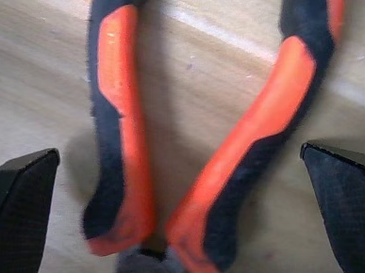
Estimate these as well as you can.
| depth reading for the orange-and-black pliers at pixel (126, 118) (mm) | 95 |
| the spot at (275, 26) depth (mm) | 112 |
| the spot at (311, 8) camera depth (mm) | 101 |
| the spot at (96, 43) camera distance (mm) | 98 |
| depth to the spot at (295, 223) (mm) | 105 |
